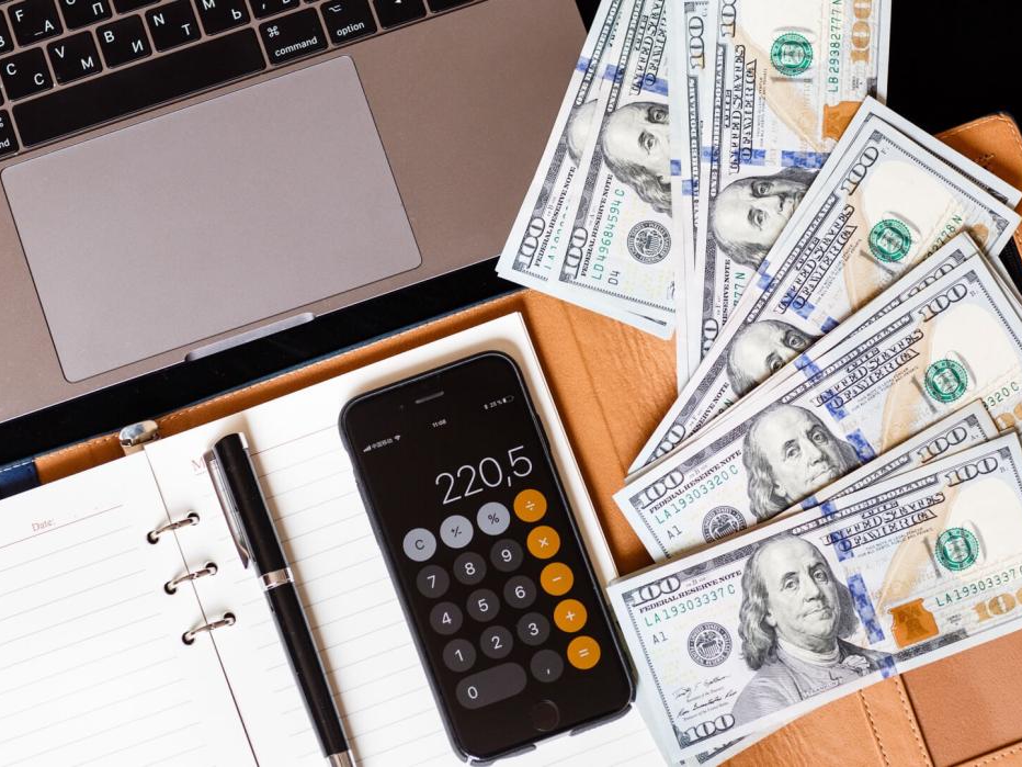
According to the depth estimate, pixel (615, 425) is 42 cm from the camera.
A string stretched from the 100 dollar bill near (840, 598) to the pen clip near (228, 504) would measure 22 cm.
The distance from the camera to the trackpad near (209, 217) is 41 cm.
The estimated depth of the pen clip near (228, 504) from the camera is 40 cm.
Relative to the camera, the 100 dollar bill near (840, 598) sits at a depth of 41 cm.
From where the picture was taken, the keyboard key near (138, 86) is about 41 cm away.
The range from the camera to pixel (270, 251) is 41 cm.
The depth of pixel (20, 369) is 41 cm.
